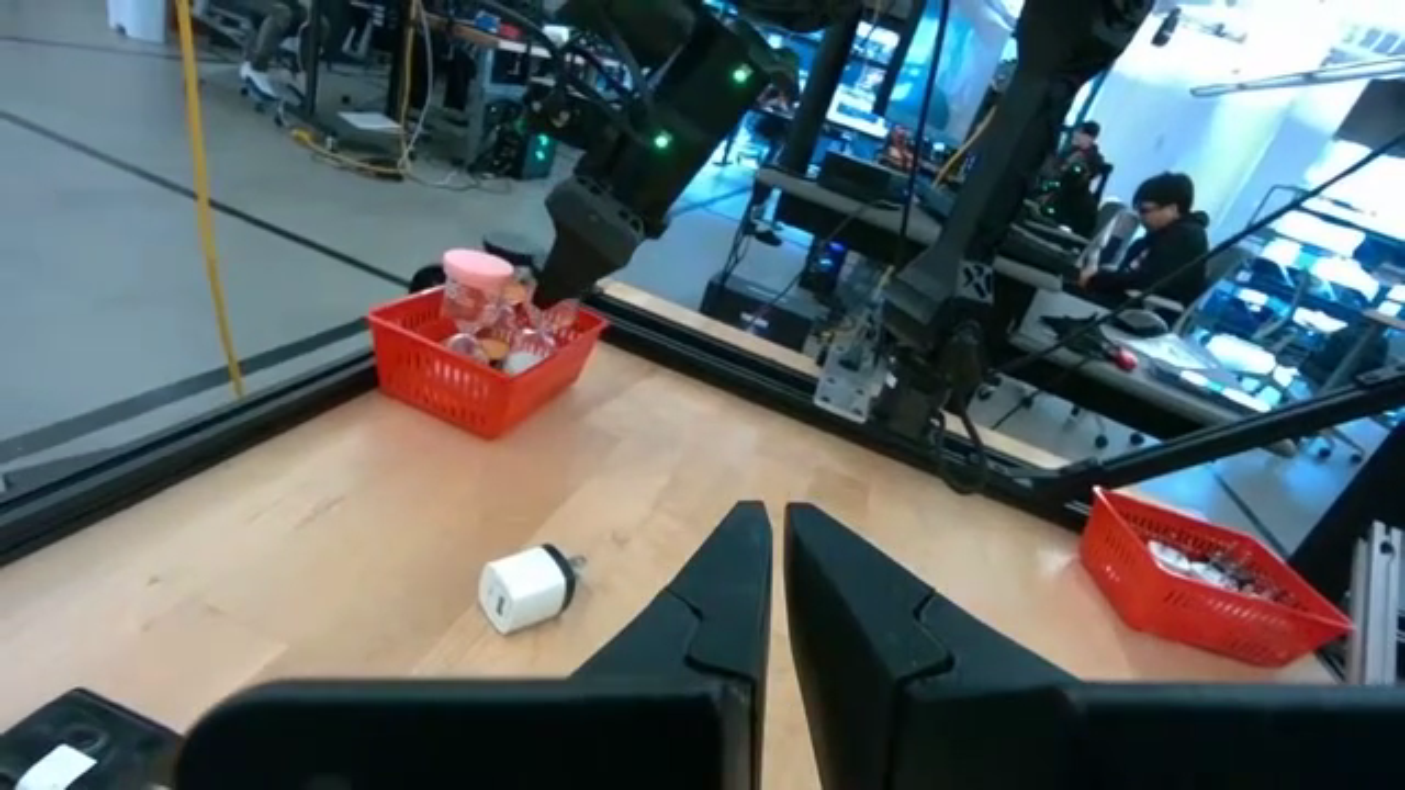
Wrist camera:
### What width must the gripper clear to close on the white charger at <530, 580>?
4.6 centimetres

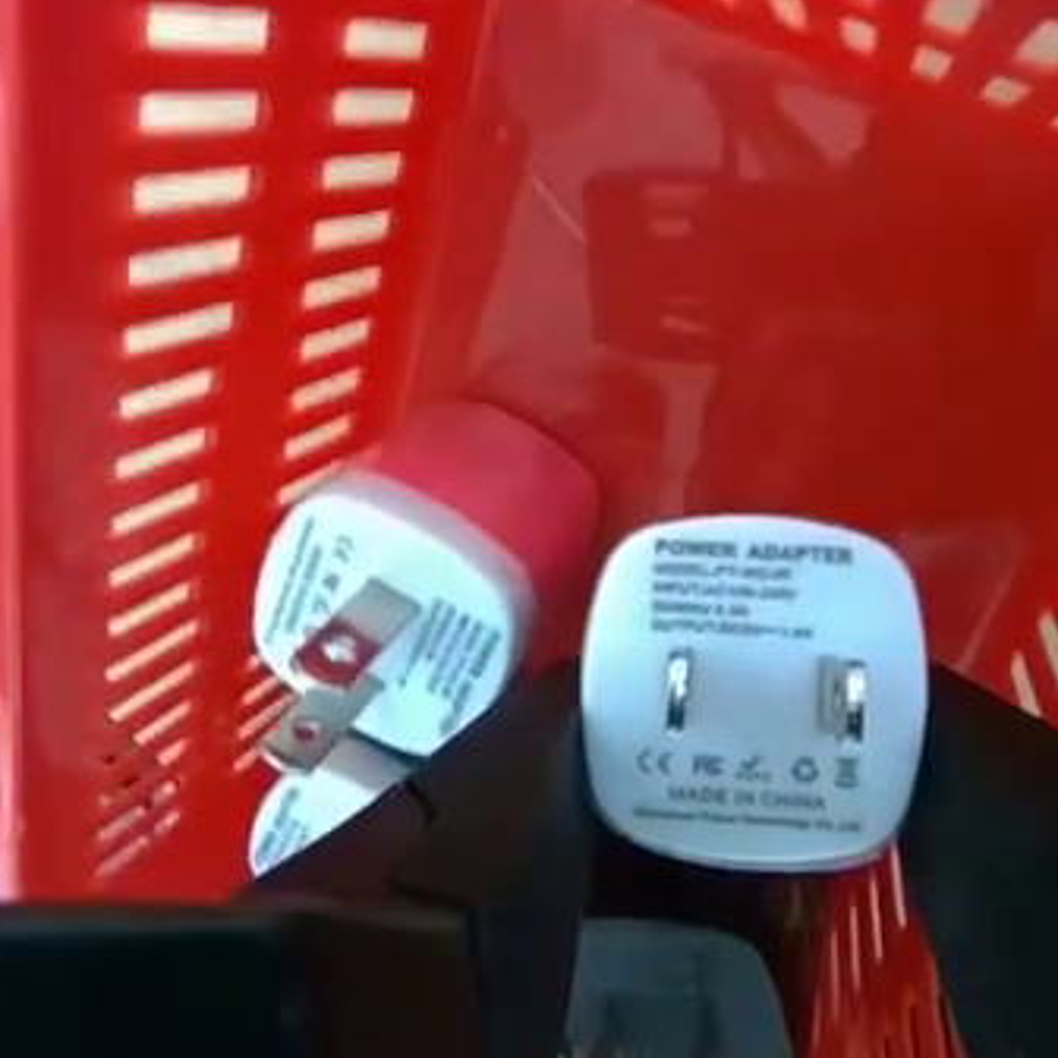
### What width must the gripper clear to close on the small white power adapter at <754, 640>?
2.9 centimetres

